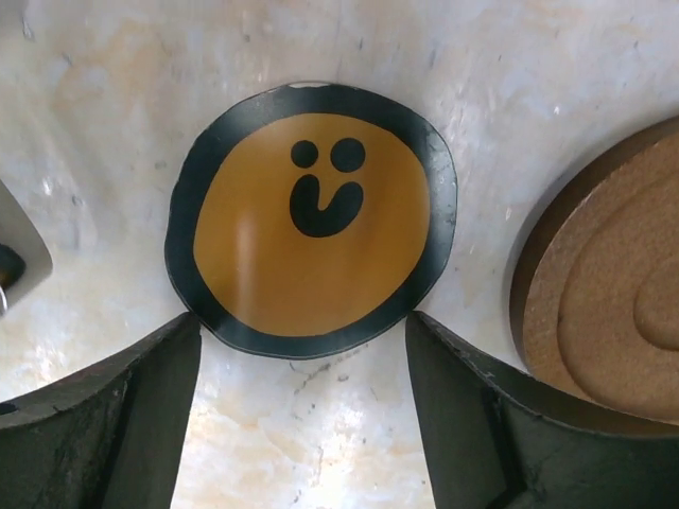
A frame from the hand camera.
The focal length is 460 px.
1. what depth is the point at <70, 56> at
approx. 11.8 centimeters
2. Are the camera and the brown ridged saucer seen at <661, 286> separated by more than 8.1 centimeters?
yes
3. Which of the point at <662, 181> and the point at <300, 403> is at the greater distance from the camera?
the point at <300, 403>
4. Measure how far the brown ridged saucer seen at <661, 286> and the point at <657, 230> are from each other.
approx. 2.0 centimeters
5. depth of the point at <297, 293> relative to the point at <290, 81>, how much more
approx. 2.1 centimeters
6. The point at <336, 159> is how far from the camera?
approx. 12.9 centimeters
7. What's the camera's distance to the point at <657, 230>?
approx. 13.4 centimeters
